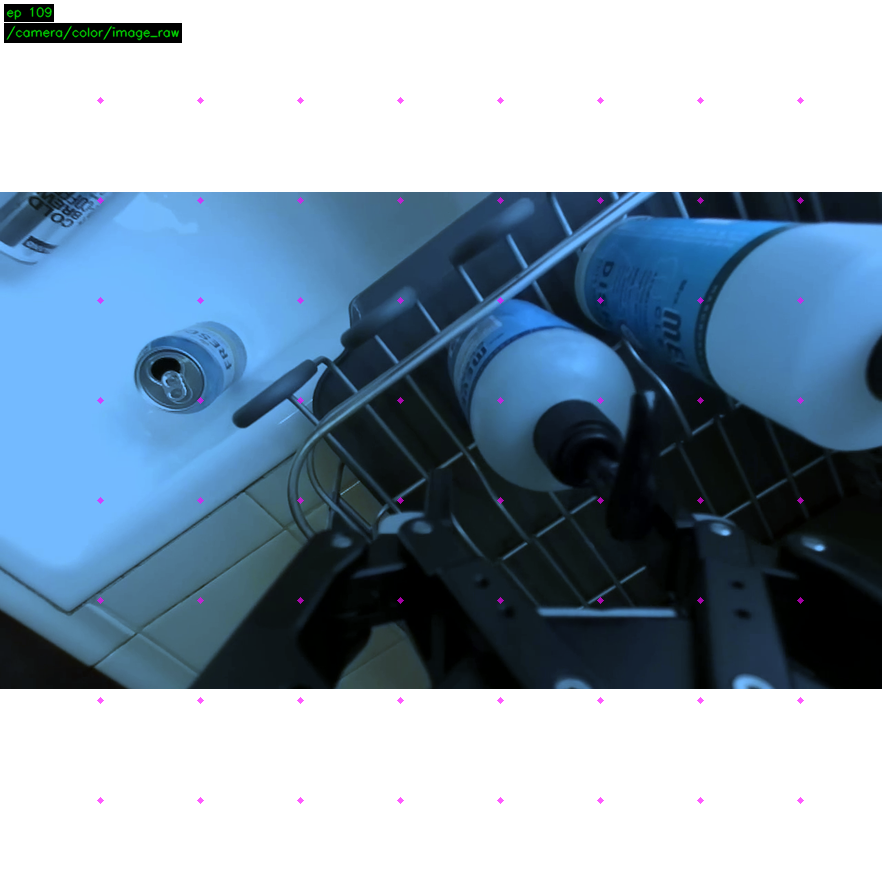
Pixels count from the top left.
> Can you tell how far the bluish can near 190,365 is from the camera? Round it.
Approx. 41 cm.
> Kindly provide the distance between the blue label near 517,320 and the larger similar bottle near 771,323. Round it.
Approx. 10 cm.
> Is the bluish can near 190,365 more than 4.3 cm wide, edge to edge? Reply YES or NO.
YES.
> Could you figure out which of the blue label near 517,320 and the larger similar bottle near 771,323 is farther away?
The blue label.
